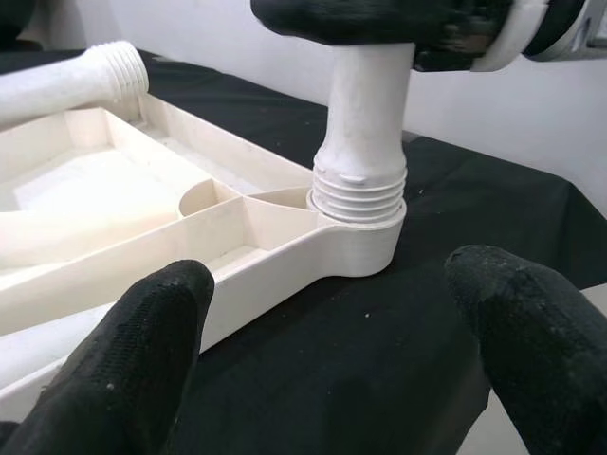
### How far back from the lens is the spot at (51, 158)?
357mm

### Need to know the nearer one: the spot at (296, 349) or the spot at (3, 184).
the spot at (296, 349)

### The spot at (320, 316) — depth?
218mm

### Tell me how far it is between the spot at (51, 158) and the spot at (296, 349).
308mm

